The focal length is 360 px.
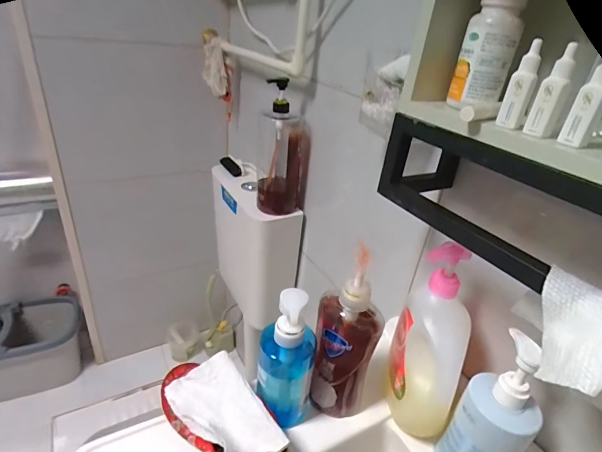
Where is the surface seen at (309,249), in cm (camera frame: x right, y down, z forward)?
(2.1, 6.0, 90.9)

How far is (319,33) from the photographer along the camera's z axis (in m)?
0.697

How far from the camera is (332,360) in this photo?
45.3cm

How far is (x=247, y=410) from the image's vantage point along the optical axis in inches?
17.06

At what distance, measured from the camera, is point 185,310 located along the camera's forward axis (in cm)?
158.7

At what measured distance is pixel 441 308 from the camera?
443mm

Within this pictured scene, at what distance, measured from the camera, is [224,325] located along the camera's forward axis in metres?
1.315

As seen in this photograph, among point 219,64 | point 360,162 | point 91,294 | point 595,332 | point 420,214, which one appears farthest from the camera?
point 91,294

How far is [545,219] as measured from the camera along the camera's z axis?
0.601 metres

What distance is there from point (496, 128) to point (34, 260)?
4.966ft

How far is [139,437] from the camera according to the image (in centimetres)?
44.0

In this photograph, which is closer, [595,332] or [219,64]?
[595,332]

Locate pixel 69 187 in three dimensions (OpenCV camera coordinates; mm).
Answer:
(-811, -134, 1278)

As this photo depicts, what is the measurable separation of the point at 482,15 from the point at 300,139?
460 millimetres

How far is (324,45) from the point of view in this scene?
0.680 metres

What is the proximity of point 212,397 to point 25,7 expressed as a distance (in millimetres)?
1114

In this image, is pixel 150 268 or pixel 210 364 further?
pixel 150 268

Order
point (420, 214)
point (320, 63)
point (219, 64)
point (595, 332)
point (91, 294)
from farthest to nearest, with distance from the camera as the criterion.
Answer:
point (91, 294) → point (219, 64) → point (320, 63) → point (420, 214) → point (595, 332)

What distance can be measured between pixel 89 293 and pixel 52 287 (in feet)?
0.431

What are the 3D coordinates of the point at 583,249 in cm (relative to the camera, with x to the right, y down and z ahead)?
(46.4, 3.8, 60.0)

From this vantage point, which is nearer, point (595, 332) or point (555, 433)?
point (595, 332)

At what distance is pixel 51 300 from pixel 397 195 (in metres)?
1.454

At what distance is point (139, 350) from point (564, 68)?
167.3 centimetres
